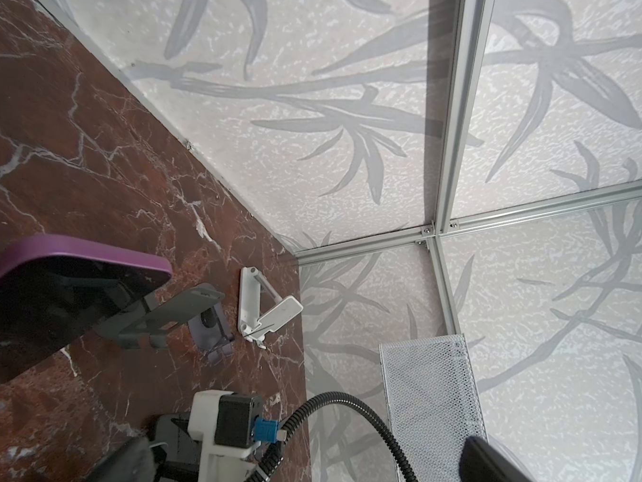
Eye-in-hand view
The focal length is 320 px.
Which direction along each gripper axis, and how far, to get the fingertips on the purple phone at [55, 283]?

Left: 9.5 cm, then up: 2.8 cm, then forward: 4.9 cm.

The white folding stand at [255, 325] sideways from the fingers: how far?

Left: 7.8 cm.

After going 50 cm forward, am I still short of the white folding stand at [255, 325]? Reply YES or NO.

NO.

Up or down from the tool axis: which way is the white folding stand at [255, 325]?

Down.

